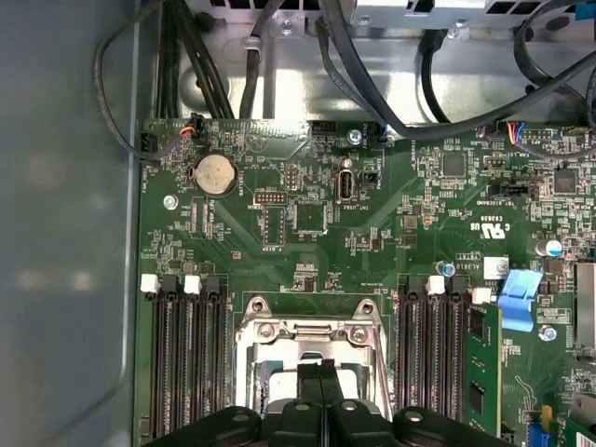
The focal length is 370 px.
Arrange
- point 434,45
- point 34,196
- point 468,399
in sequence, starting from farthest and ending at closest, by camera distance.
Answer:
1. point 434,45
2. point 468,399
3. point 34,196

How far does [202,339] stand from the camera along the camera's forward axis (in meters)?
0.185

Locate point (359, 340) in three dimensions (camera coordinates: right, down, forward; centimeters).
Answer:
(3.1, 5.6, 18.1)

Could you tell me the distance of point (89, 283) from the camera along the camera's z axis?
152 millimetres

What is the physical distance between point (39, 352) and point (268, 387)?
101mm

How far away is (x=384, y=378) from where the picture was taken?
18.4 cm

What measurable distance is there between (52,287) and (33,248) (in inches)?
0.69

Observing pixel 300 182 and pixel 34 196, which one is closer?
pixel 34 196

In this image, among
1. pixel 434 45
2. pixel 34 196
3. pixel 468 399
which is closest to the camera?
pixel 34 196

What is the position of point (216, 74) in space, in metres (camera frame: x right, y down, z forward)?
(-0.044, -0.085, 0.203)

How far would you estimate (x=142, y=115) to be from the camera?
192mm

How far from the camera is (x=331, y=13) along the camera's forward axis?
0.406 ft

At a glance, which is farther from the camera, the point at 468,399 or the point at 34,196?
the point at 468,399

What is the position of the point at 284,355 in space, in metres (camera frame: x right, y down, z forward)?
(-0.006, 0.063, 0.181)

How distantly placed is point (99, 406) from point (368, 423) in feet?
0.410

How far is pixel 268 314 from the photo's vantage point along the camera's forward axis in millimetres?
187

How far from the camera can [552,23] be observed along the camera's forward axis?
0.205 metres

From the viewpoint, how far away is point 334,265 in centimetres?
18.9

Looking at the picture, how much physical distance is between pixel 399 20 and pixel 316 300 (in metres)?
0.128

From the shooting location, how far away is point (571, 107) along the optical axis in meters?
0.203

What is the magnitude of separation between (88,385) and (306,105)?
0.560 feet

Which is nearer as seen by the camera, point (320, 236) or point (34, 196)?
point (34, 196)

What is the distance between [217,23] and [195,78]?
35mm
